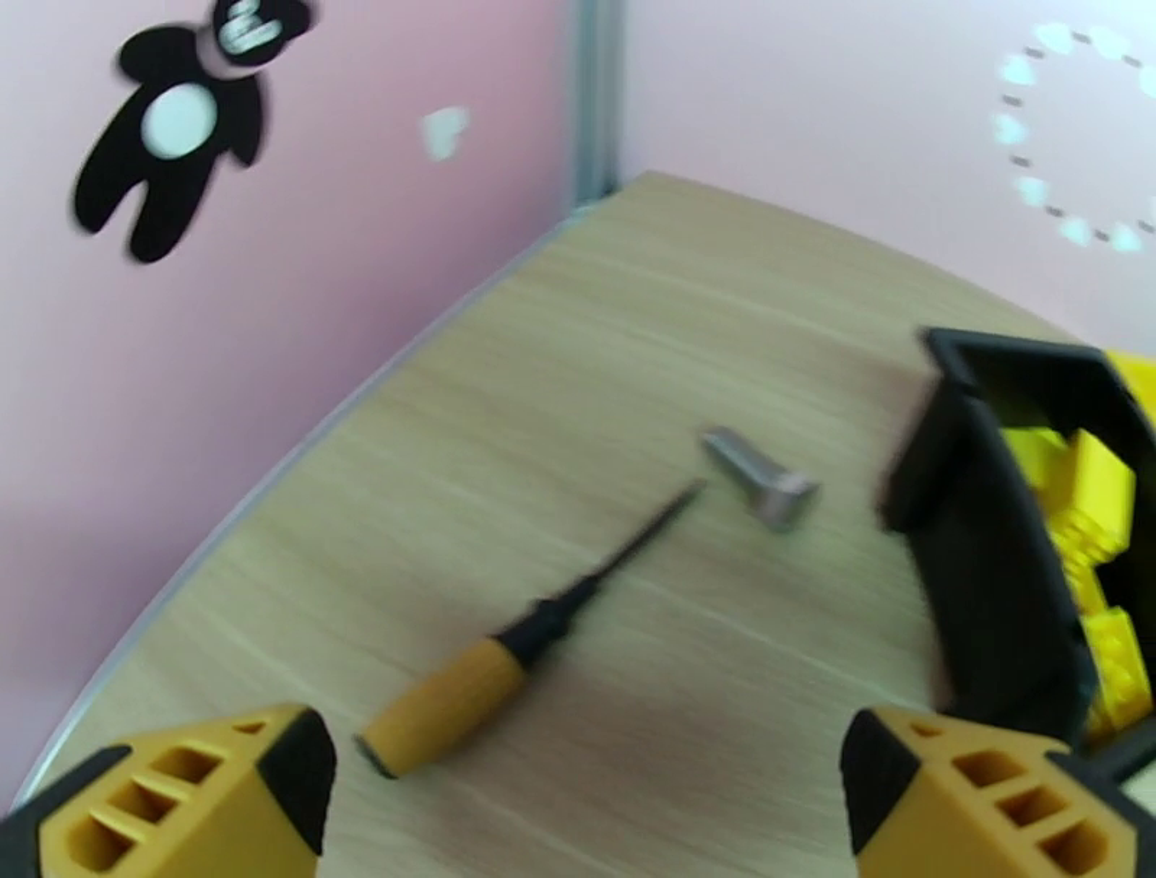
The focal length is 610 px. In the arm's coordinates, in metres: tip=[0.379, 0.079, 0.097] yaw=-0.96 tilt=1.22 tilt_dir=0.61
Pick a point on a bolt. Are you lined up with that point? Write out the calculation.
Bolt: pixel (762, 477)
Where the gripper would land if lowered vertically: (585, 816)
Offset right in the image ≈ 0.067 m
Offset up in the image ≈ 0.120 m
Image right, in the arm's axes = (cos(yaw), sin(yaw)) = (cos(-0.96), sin(-0.96)) = (0.574, -0.819)
Image up, in the arm's axes = (-sin(yaw), cos(yaw)) = (0.819, 0.574)
Move = offset right * image right + offset up * image up = 0.067 * (0.574, -0.819) + 0.120 * (0.819, 0.574) = (0.137, 0.014) m
Target = tip + move = (0.379, 0.079) + (0.137, 0.014) = (0.516, 0.093) m
Length of the move = sqrt(0.137^2 + 0.014^2) = 0.138 m
Lined up (within 0.02 m)? 0.138 >= 0.02, so no
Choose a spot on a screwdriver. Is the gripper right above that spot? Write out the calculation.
Screwdriver: pixel (499, 656)
Where the gripper would land if lowered vertically: (585, 816)
Offset right in the image ≈ -0.026 m
Offset up in the image ≈ 0.048 m
Image right, in the arm's axes = (cos(yaw), sin(yaw)) = (cos(-0.96), sin(-0.96)) = (0.574, -0.819)
Image up, in the arm's axes = (-sin(yaw), cos(yaw)) = (0.819, 0.574)
Move = offset right * image right + offset up * image up = -0.026 * (0.574, -0.819) + 0.048 * (0.819, 0.574) = (0.024, 0.049) m
Target = tip + move = (0.379, 0.079) + (0.024, 0.049) = (0.403, 0.128) m
Length of the move = sqrt(0.024^2 + 0.049^2) = 0.055 m
Lined up (within 0.02 m)? 0.055 >= 0.02, so no
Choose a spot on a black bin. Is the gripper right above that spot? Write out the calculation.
Black bin: pixel (981, 579)
Where the gripper would land if lowered vertically: (585, 816)
Offset right in the image ≈ 0.130 m
Offset up in the image ≈ 0.054 m
Image right, in the arm's axes = (cos(yaw), sin(yaw)) = (cos(-0.96), sin(-0.96)) = (0.574, -0.819)
Image up, in the arm's axes = (-sin(yaw), cos(yaw)) = (0.819, 0.574)
Move = offset right * image right + offset up * image up = 0.130 * (0.574, -0.819) + 0.054 * (0.819, 0.574) = (0.119, -0.075) m
Target = tip + move = (0.379, 0.079) + (0.119, -0.075) = (0.498, 0.004) m
Length of the move = sqrt(0.119^2 + (-0.075)^2) = 0.141 m
Lined up (within 0.02 m)? 0.141 >= 0.02, so no
